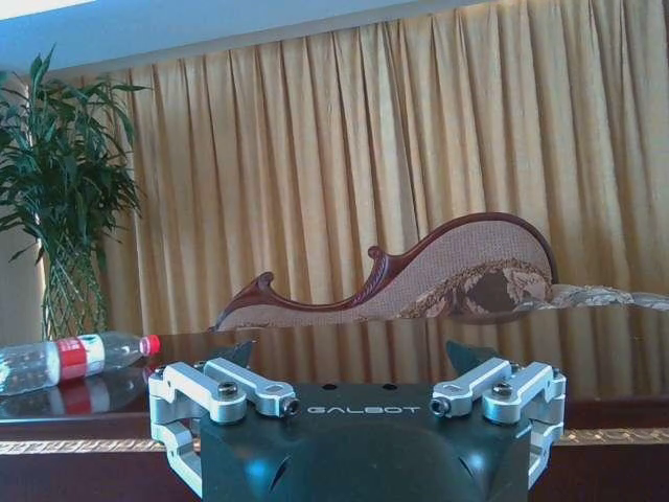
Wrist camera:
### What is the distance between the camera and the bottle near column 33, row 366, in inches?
approx. 20.8 in

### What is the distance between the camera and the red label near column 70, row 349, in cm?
approx. 56.2 cm

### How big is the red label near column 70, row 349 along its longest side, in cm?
approx. 5.5 cm

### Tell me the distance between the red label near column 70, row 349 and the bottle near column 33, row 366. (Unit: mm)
approx. 45 mm

